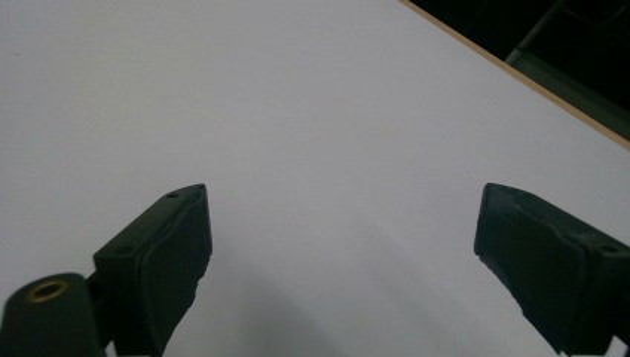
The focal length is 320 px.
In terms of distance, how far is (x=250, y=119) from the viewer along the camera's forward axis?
0.196 m

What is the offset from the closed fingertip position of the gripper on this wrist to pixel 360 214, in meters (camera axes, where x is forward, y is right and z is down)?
(0.062, 0.016, 0.013)

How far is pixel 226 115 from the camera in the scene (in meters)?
0.192

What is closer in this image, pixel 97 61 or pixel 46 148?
pixel 46 148

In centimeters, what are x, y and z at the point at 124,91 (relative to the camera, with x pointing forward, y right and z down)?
(18.0, -10.7, -4.9)

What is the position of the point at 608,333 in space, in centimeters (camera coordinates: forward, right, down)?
(6.3, 5.7, 3.0)

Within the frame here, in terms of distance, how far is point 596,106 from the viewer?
4.455ft

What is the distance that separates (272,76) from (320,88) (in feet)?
0.118

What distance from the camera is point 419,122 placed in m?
0.252

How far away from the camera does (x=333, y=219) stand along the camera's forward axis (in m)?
0.167

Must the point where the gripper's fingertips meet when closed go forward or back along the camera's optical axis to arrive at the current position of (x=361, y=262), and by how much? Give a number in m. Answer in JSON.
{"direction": "forward", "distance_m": 0.043}

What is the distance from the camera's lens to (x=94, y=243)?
0.125 metres

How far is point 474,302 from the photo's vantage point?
0.529ft

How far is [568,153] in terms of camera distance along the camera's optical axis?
298 mm

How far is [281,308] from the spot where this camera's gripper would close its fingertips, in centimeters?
5.4

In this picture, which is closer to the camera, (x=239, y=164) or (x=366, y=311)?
(x=366, y=311)

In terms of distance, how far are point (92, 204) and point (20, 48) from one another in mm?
116

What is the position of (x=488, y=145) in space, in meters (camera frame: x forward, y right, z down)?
(0.263, 0.142, -0.027)

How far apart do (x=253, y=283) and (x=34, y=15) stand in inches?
8.45

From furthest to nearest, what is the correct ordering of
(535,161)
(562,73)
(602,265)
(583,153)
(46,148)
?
1. (562,73)
2. (583,153)
3. (535,161)
4. (46,148)
5. (602,265)

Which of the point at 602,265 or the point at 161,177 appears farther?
the point at 161,177

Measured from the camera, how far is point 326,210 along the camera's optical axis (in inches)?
6.65

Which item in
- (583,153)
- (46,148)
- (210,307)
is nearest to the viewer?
(210,307)

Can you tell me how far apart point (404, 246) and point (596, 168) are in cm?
25.3

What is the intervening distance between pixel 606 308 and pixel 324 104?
0.189m

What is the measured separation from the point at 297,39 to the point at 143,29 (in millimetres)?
120

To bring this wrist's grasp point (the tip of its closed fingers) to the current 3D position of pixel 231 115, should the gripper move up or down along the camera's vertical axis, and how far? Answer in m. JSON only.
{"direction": "up", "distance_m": 0.044}
